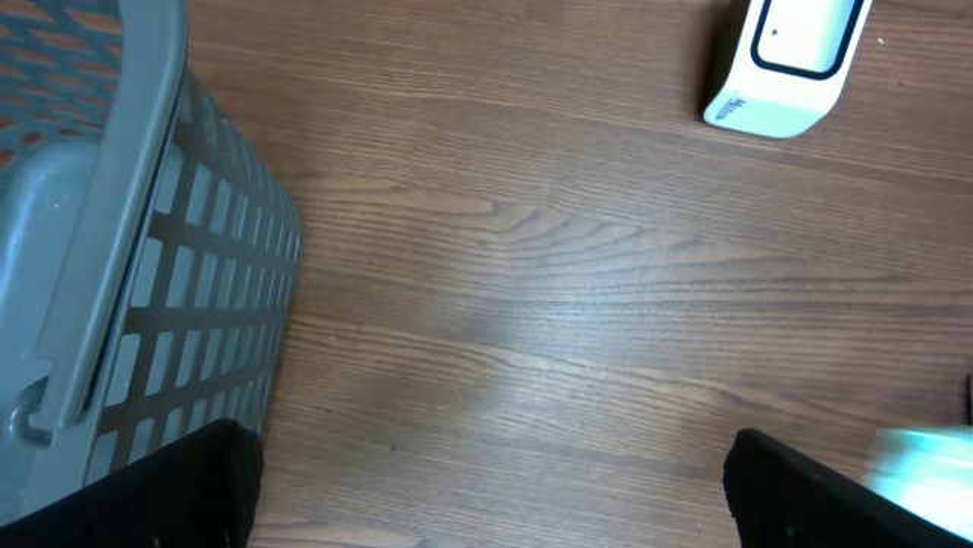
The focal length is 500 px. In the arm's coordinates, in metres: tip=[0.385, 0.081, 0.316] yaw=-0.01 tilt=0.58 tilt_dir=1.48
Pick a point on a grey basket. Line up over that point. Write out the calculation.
Grey basket: pixel (180, 341)
Spot straight below the gripper: (469, 361)
Offset right in the picture ≈ -0.126 m
Offset up in the picture ≈ 0.018 m
Picture right, in the arm's axes = (cos(yaw), sin(yaw)) = (cos(-0.01), sin(-0.01)) = (1.000, -0.010)
Picture up, in the arm's axes = (-sin(yaw), cos(yaw)) = (0.010, 1.000)
Move = offset right × picture right + offset up × picture up = -0.126 × (1.000, -0.010) + 0.018 × (0.010, 1.000) = (-0.126, 0.019) m
Target = tip + move = (0.385, 0.081) + (-0.126, 0.019) = (0.259, 0.100) m
Distance to move = √((-0.126)² + 0.019²) = 0.127 m
Lined up before the move (within 0.02 m)? 0.127 ≥ 0.02, so no
